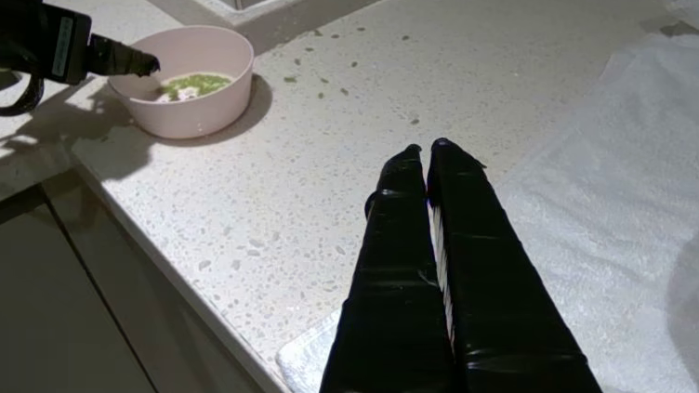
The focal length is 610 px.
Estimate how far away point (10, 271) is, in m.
0.55
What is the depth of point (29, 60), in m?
0.41
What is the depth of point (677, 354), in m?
0.34
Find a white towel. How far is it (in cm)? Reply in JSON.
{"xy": [653, 203], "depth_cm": 42.7}
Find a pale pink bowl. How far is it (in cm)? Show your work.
Pixel: (199, 46)
Opposite edges: (109, 82), (251, 82)
Span in pixels = 251 - 109 = 142 px
True span ≈ 11.8 cm
Distance = focal length * true span / span in pixels = 610 * 11.8 / 142 = 50.7 cm
